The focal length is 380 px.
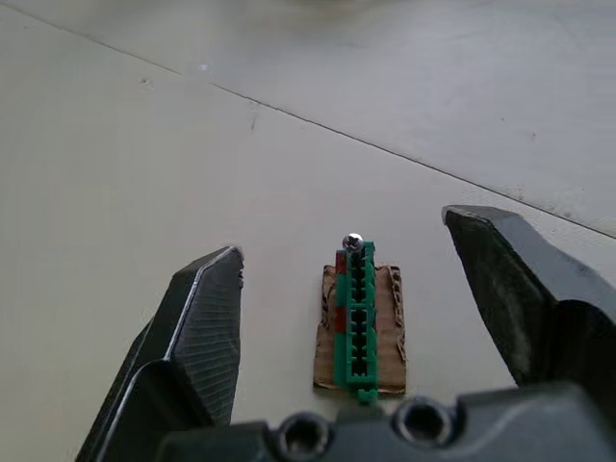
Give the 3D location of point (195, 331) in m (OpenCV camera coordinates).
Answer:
(-0.021, 0.019, 0.068)

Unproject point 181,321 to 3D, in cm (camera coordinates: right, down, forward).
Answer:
(-2.2, 1.6, 6.5)

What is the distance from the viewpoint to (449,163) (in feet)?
0.457

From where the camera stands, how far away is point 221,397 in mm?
74

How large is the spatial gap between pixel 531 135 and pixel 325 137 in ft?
0.258

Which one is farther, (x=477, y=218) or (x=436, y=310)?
(x=436, y=310)

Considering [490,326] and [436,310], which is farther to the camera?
[436,310]

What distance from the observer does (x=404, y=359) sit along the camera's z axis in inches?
4.00

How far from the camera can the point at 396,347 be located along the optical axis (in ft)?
0.341

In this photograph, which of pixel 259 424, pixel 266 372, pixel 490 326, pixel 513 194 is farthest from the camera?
pixel 513 194

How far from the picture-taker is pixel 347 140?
0.152m

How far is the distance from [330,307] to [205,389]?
5.3cm

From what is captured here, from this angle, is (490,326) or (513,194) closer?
(490,326)

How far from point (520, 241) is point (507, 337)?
1.9cm

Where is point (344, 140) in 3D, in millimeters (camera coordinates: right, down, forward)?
(14, -35, 152)

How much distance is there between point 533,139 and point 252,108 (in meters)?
0.115

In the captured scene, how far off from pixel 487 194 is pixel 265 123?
9.3 centimetres

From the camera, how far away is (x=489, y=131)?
0.144 m

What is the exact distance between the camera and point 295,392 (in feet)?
0.340

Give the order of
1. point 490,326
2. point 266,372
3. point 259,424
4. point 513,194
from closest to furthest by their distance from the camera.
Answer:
1. point 259,424
2. point 490,326
3. point 266,372
4. point 513,194

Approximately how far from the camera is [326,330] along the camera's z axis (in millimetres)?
112

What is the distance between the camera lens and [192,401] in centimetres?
6.5

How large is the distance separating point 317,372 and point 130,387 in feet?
0.195
